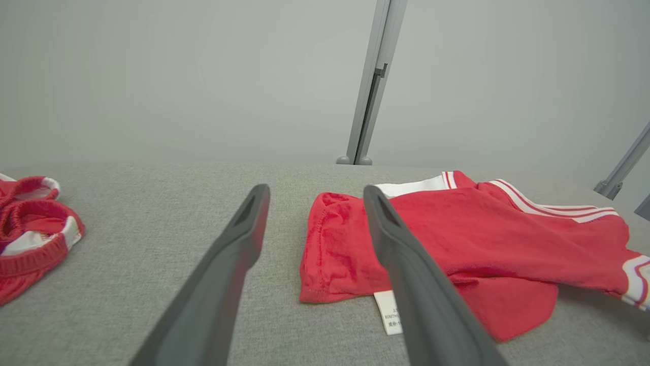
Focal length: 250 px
depth of the surface at (425, 82) ... 0.654 meters.
est. distance the surface at (337, 120) to the surface at (116, 262) ... 0.561 meters.
the surface at (268, 30)-the surface at (116, 262) closer to camera ... The surface at (116, 262).
nearest pick (the surface at (575, 174), the surface at (371, 97)) ... The surface at (371, 97).
range to the surface at (129, 157) ... 0.637 meters.
